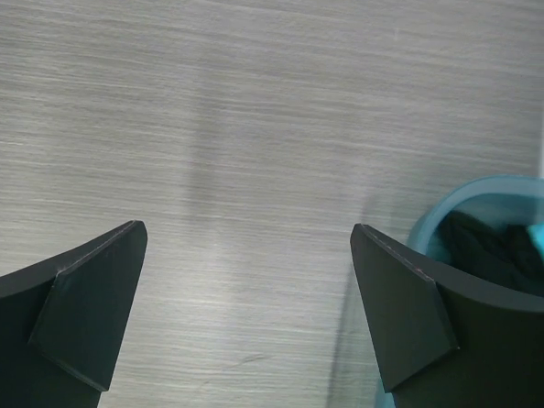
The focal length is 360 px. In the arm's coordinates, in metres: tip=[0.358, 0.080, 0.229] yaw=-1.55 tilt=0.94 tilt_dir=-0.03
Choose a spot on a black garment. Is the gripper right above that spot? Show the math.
Black garment: at (505, 259)
Where the gripper would land: (234, 220)
Error right in the picture ≈ 0.245 m
Error up in the picture ≈ -0.032 m
Picture right, in the arm's axes = (cos(yaw), sin(yaw)) = (cos(-1.55), sin(-1.55)) = (0.021, -1.000)
Picture up, in the arm's axes = (-sin(yaw), cos(yaw)) = (1.000, 0.021)
Move = error right × picture right + error up × picture up = 0.245 × (0.021, -1.000) + (-0.032) × (1.000, 0.021) = (-0.027, -0.246) m
Target = tip + move = (0.358, 0.080) + (-0.027, -0.246) = (0.331, -0.166) m
Distance to move = √((-0.027)² + (-0.246)²) = 0.247 m
Lined up (within 0.02 m)? 0.247 ≥ 0.02, so no
